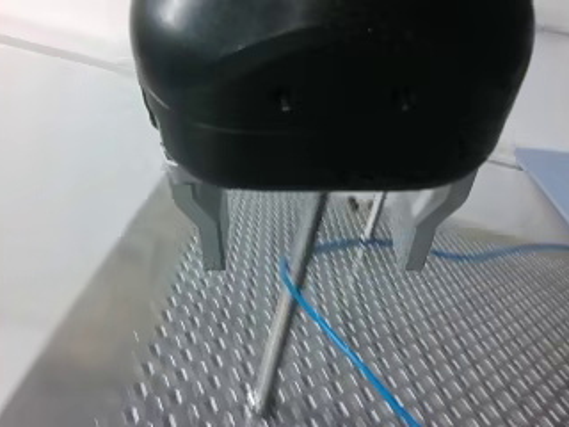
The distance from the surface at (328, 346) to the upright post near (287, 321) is 108 mm.
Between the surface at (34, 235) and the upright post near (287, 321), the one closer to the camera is the upright post near (287, 321).
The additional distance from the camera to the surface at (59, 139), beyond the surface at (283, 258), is 685 mm.
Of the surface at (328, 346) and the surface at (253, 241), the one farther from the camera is the surface at (253, 241).
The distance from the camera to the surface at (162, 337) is 352 mm.
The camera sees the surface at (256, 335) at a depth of 383 mm.
